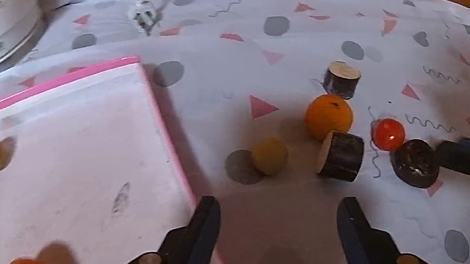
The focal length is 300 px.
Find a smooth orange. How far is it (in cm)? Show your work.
Pixel: (329, 112)
Edges: (305, 124), (350, 107)
Size in the image = sqrt((350 - 305)^2 + (124 - 107)^2) = 48 px
Physical size: about 3.9 cm
Distance = focal length * physical size / size in the image = 300 * 3.9 / 48 = 24.4 cm
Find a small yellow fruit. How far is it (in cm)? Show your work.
Pixel: (270, 152)
Edges: (255, 167), (285, 143)
Size in the image = sqrt((285 - 255)^2 + (167 - 143)^2) = 38 px
Physical size: about 2.7 cm
Distance = focal length * physical size / size in the image = 300 * 2.7 / 38 = 21.3 cm
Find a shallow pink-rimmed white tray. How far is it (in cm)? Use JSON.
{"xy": [91, 189], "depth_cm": 17.7}
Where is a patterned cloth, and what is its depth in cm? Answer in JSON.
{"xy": [237, 55], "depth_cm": 29.7}
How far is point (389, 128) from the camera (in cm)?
24.9
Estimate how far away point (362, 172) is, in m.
0.24
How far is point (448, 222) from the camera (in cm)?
21.7
